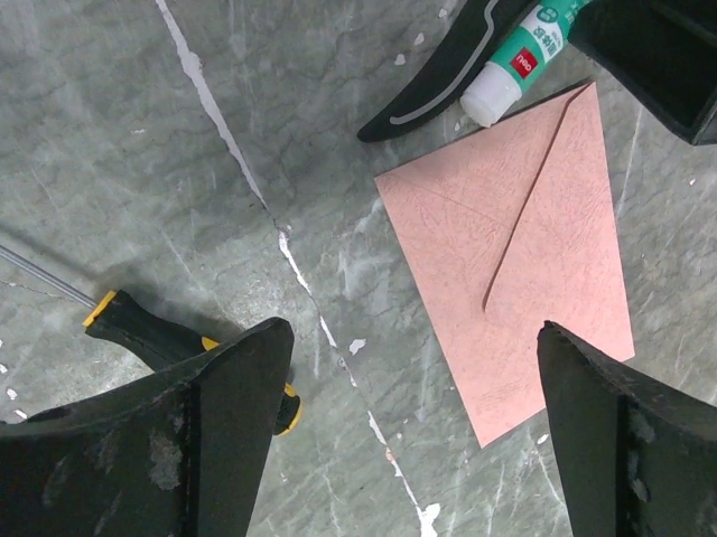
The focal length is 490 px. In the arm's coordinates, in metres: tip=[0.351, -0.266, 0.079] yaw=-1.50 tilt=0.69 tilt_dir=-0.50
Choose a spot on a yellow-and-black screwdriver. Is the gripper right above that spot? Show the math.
Yellow-and-black screwdriver: pixel (150, 336)
Spot straight below the gripper: (355, 266)
Offset right in the picture ≈ -0.078 m
Offset up in the picture ≈ -0.013 m
Picture right, in the arm's axes = (cos(yaw), sin(yaw)) = (cos(-1.50), sin(-1.50)) = (0.071, -0.997)
Picture up, in the arm's axes = (-sin(yaw), cos(yaw)) = (0.997, 0.071)
Move = offset right · picture right + offset up · picture up = -0.078 · (0.071, -0.997) + (-0.013) · (0.997, 0.071) = (-0.018, 0.077) m
Goal = tip + move = (0.351, -0.266) + (-0.018, 0.077) = (0.333, -0.189) m
Length of the move = √((-0.018)² + 0.077²) = 0.079 m
Lined up (within 0.02 m)? 0.079 ≥ 0.02, so no
